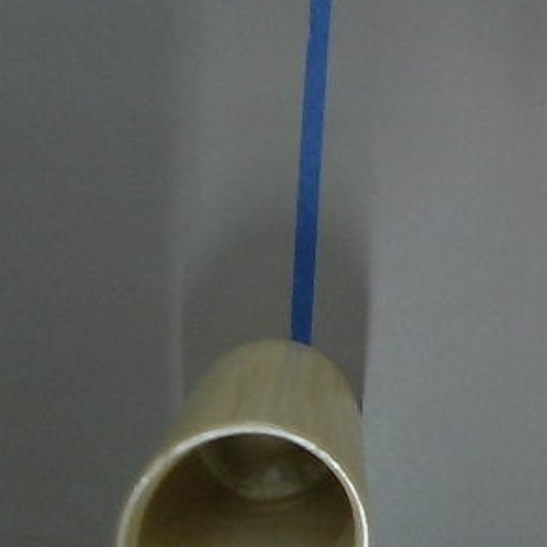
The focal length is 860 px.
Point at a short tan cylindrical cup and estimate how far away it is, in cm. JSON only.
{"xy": [238, 521], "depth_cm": 37.3}
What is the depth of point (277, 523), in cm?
37.4
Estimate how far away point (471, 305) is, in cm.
40.8
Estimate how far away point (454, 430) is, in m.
0.41
